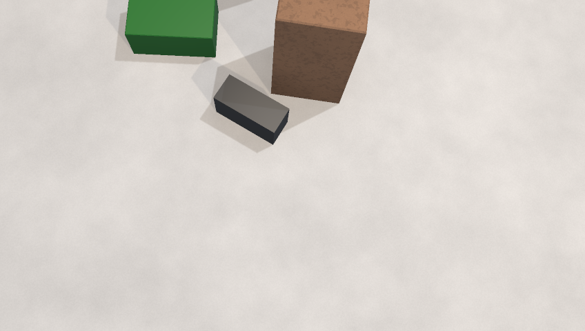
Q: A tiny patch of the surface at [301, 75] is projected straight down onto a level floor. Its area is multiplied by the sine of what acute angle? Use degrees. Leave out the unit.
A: 0
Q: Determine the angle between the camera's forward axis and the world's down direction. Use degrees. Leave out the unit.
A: 16
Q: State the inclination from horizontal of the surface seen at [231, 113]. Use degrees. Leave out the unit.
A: 90
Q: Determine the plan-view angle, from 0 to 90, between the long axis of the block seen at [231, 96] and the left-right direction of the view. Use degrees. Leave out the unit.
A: 30
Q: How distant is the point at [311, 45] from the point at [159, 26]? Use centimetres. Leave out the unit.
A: 11.0
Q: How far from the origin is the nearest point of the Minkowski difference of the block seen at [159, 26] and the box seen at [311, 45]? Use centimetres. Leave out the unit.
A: 4.1
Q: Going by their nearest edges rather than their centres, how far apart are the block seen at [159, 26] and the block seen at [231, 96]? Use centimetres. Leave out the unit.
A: 2.6
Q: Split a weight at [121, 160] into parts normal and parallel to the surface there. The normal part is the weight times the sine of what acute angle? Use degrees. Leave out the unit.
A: 90
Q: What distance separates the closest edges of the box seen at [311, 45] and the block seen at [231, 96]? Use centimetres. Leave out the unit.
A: 1.1
